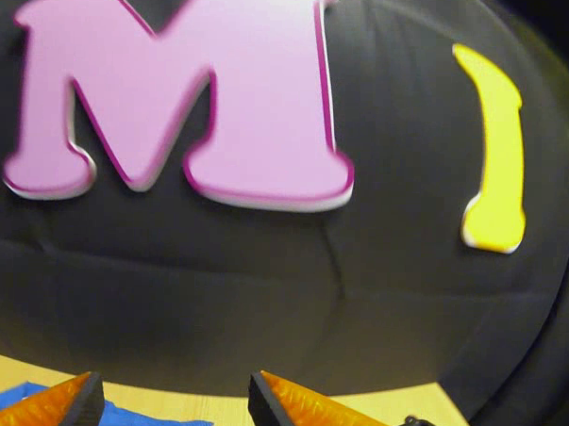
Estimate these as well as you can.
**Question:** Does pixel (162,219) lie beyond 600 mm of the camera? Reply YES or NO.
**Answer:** NO

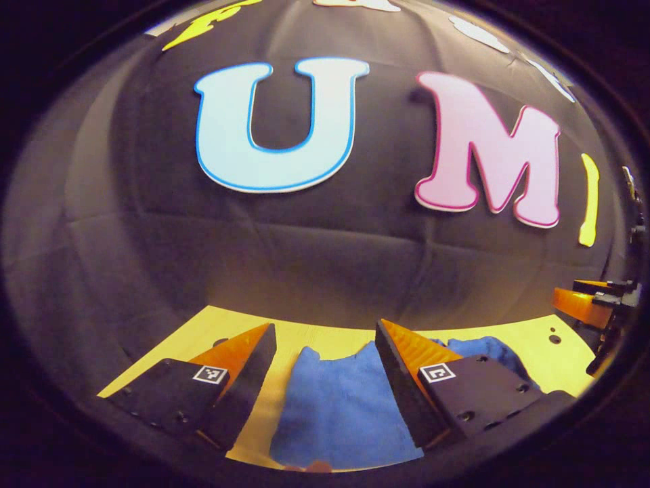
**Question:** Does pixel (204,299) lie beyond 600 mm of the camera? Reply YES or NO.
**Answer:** NO

